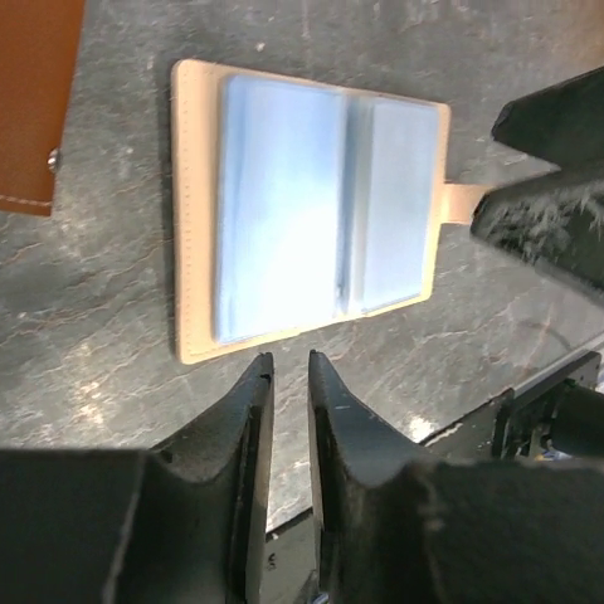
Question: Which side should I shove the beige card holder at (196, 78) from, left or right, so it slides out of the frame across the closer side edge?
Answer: right

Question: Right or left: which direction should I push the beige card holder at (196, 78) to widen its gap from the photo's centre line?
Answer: left

